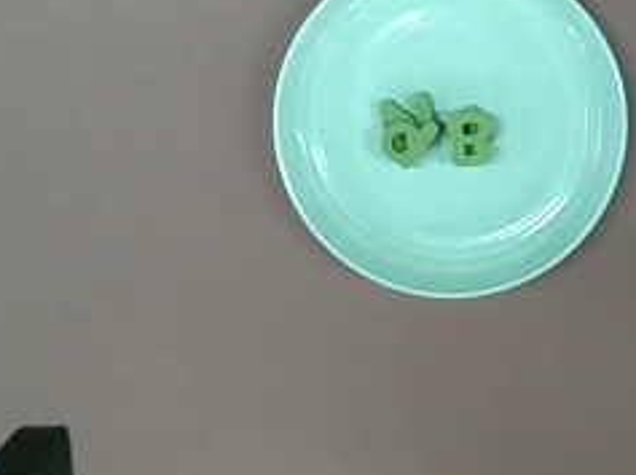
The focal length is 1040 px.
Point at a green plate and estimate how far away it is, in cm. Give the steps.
Location: (462, 25)
Edges: (275, 123), (626, 123)
Apparent span = 626 - 275 = 351 px
Real span ~ 19.9 cm
Depth = focal length * real span / apparent span = 1040 * 19.9 / 351 = 59.0 cm
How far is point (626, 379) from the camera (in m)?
0.627
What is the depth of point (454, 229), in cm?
61.5
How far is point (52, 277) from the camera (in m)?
0.636
